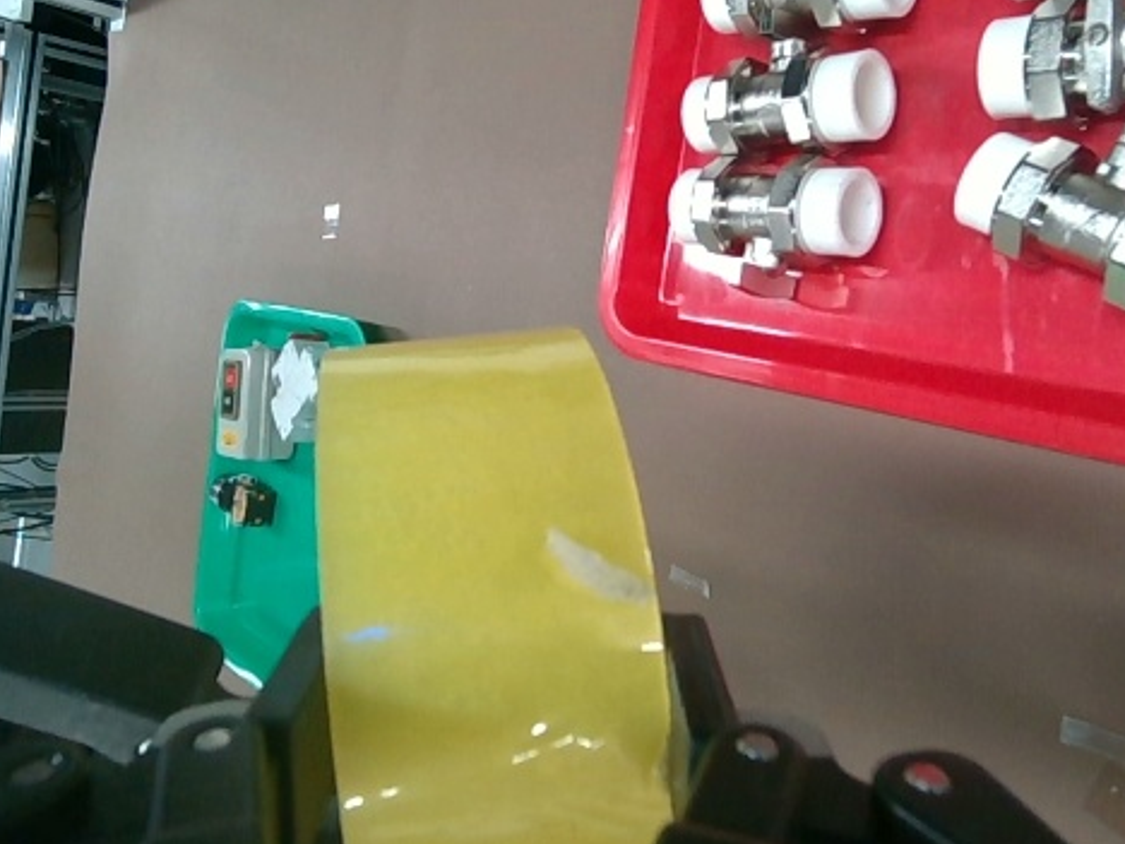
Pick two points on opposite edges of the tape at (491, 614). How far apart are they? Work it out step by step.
True span ~ 4.7 cm
Edge pixels: (326, 632), (657, 607)
Span in pixels = sqrt((657 - 326)**2 + (632 - 607)**2) = 332 px
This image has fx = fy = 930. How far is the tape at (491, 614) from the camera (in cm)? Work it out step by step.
Depth = focal length * true span / span in pixels = 930 * 4.7 / 332 = 13.2 cm
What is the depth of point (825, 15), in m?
0.433
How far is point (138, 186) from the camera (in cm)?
119.5
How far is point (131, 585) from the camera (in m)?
1.109
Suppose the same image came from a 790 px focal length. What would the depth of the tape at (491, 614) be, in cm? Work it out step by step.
Depth = focal length * true span / span in pixels = 790 * 4.7 / 332 = 11.2 cm
